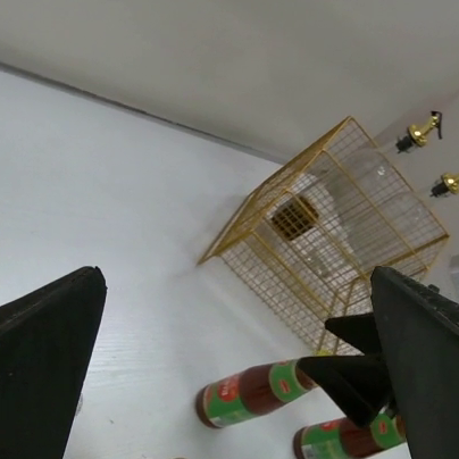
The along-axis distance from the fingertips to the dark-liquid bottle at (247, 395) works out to 76mm.
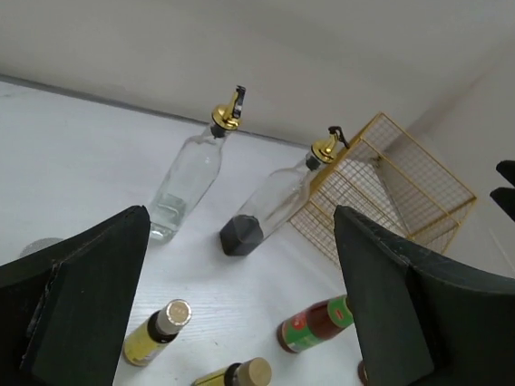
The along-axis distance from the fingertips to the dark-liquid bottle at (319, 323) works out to 66mm.
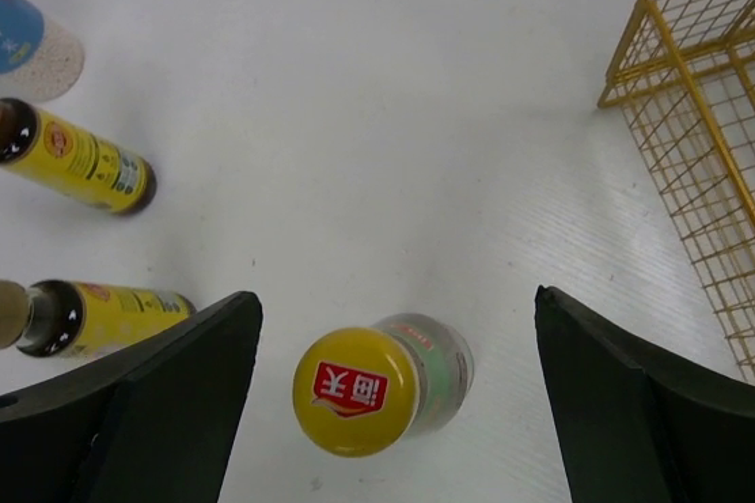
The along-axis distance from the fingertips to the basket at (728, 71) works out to 210mm.
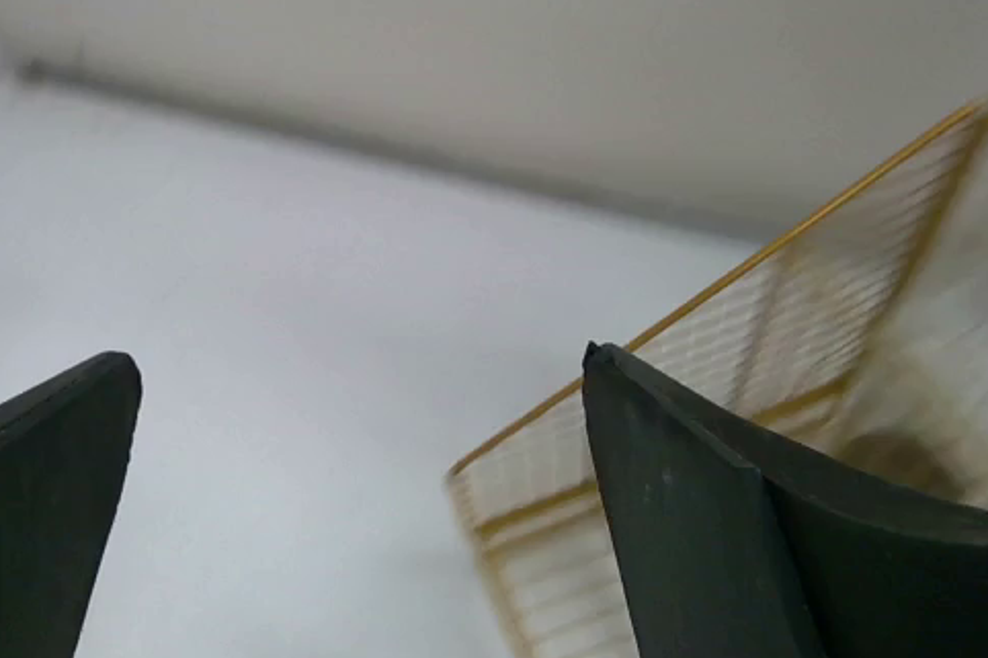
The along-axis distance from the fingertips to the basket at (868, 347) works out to 134mm.
